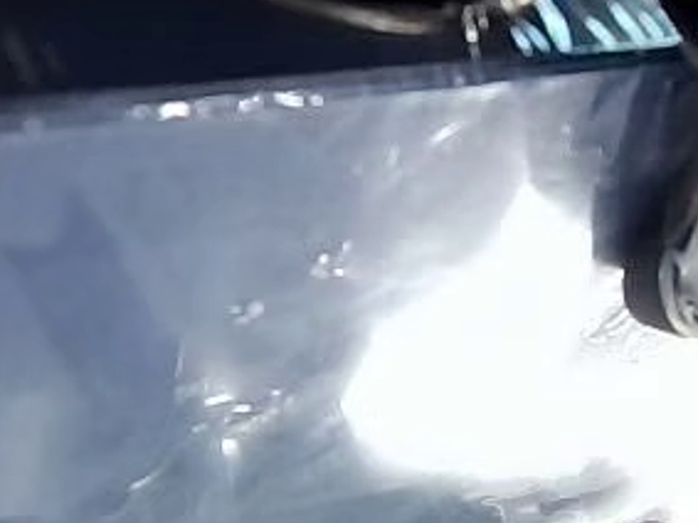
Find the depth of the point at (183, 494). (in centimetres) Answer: approx. 10.0 centimeters
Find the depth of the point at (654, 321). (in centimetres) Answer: approx. 10.6 centimeters
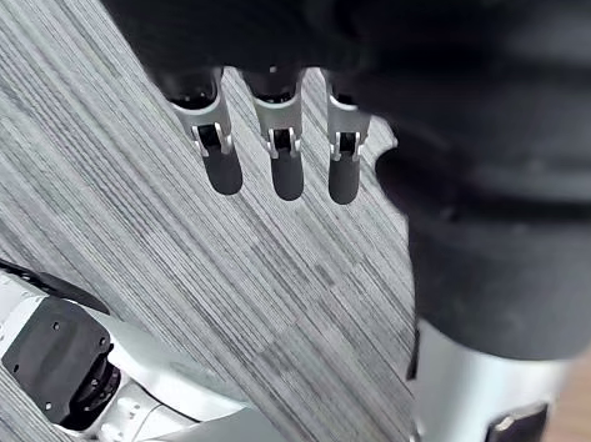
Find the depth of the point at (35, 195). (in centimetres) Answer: approx. 54.3 centimeters
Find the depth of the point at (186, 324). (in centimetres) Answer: approx. 56.2 centimeters
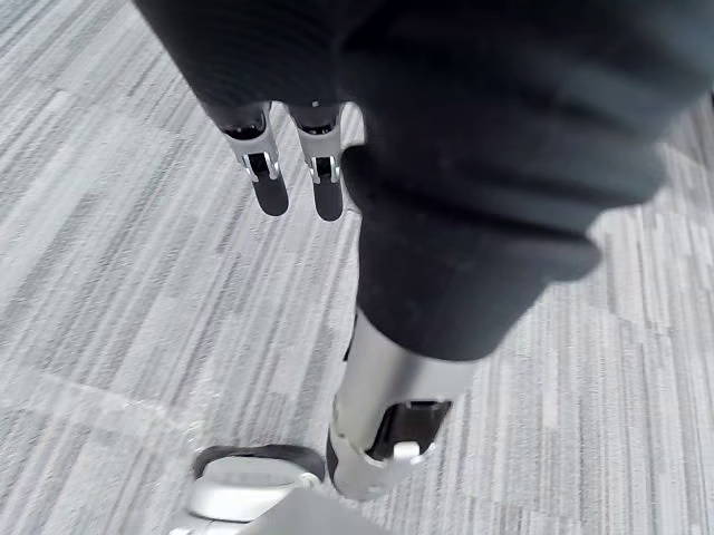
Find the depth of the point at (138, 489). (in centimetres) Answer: approx. 46.4 centimeters
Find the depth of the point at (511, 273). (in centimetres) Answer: approx. 6.0 centimeters
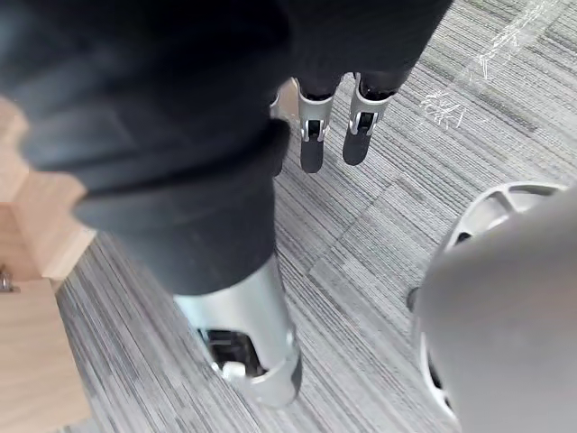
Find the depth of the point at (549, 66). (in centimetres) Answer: approx. 47.7 centimeters
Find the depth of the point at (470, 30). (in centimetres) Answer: approx. 53.6 centimeters
